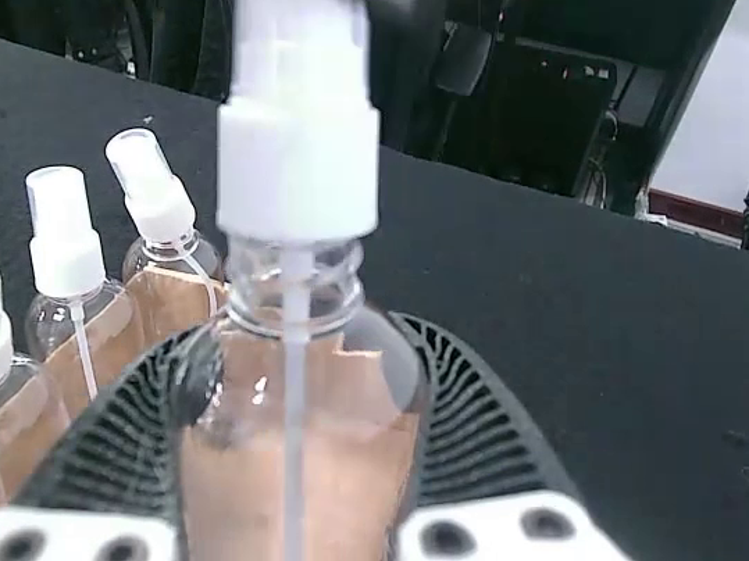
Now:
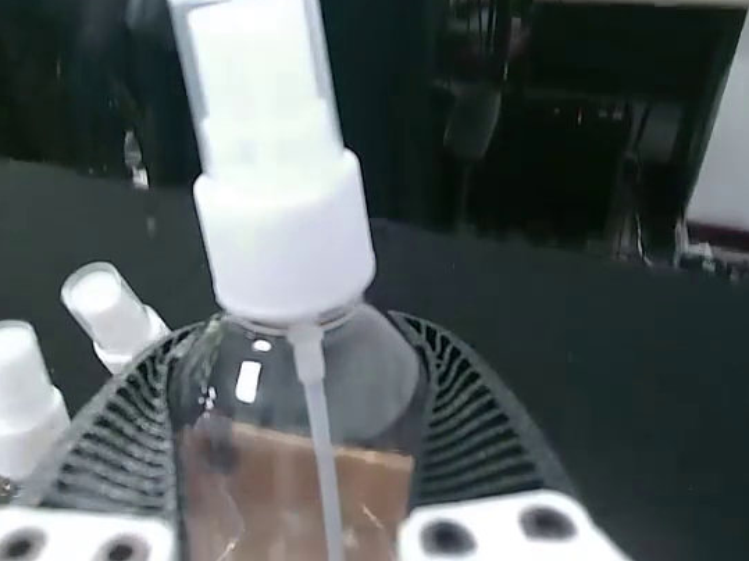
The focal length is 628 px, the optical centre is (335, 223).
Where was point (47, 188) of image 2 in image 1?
[45, 72]
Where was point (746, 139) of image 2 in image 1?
[720, 113]
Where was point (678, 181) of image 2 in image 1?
[649, 146]
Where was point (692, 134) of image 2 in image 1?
[670, 101]
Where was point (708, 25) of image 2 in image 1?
out of view
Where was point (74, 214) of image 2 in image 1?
[72, 100]
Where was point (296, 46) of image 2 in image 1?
moved
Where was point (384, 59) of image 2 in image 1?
out of view
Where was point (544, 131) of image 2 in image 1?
[529, 82]
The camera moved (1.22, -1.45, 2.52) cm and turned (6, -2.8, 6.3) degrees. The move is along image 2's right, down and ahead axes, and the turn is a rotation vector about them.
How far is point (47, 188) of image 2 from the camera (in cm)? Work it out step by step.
Match in image 1: (45, 72)
Lens distortion: small
With the camera's turn undone = (45, 72) rotated by (-6, 2.8, -6.3) degrees = (75, 172)
Shift in x = 75 - 47 = 28 px
Pixels from centre = 75 - 335 = -260 px
Depth = (focal length × move right - pixels from centre × move ahead) / shift = (628 × 1.22 - (-260) × 2.52) / 28 = (766.16 - (-655.2)) / 28 = 1421.36 / 28 = 50.8 cm
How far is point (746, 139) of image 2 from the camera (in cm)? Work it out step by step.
Match in image 1: (720, 113)
Lens distortion: small
With the camera's turn undone = (720, 113) rotated by (-6, 2.8, -6.3) degrees = (745, 134)
Shift in y = 134 - 139 = -5 px, too small to triangulate
Depth by eye ≈ 157.2 cm
